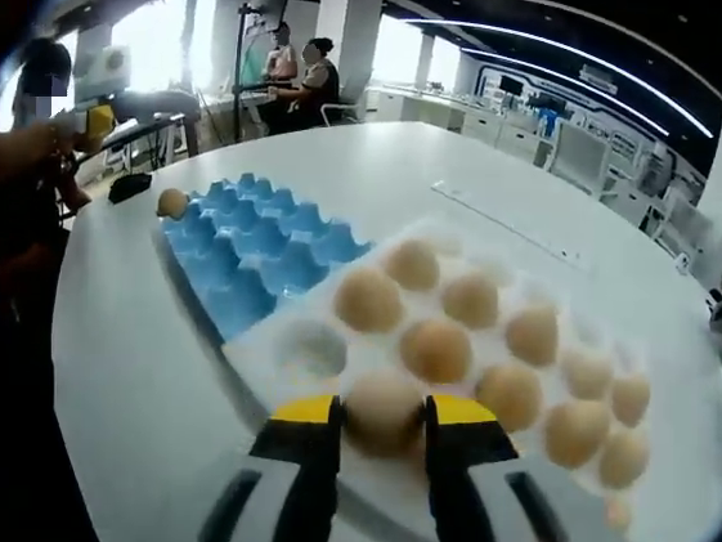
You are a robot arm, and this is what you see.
Carrying the blue egg tray at pixel (246, 274) to the thin white strip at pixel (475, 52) means a horizontal move to the right in the frame.
The brown egg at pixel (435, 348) is placed, relative to the blue egg tray at pixel (246, 274), to the right in this shot.
the brown egg is the destination; in depth from the camera, the thin white strip goes closer
Judged by distance to the camera, the blue egg tray at pixel (246, 274) versus the thin white strip is closer.
